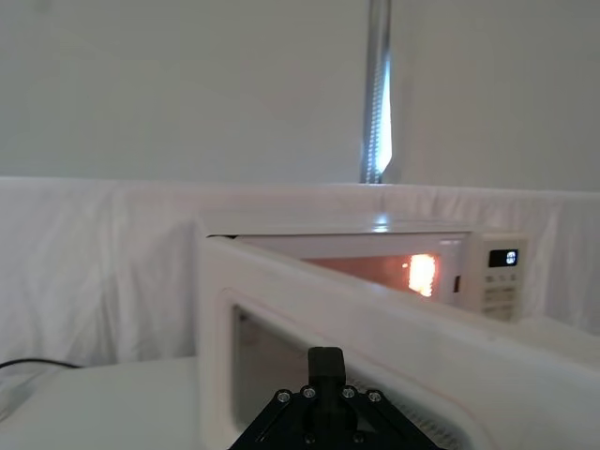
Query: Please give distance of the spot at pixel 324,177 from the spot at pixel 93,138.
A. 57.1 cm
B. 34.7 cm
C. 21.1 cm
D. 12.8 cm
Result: A
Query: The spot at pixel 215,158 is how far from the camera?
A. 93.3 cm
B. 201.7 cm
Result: A
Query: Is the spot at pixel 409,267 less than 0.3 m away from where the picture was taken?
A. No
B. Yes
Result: A
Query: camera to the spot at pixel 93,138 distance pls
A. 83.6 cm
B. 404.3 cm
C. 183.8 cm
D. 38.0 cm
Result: A
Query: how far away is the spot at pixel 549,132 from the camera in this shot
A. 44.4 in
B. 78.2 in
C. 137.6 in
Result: A
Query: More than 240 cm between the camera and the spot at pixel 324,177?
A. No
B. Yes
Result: A
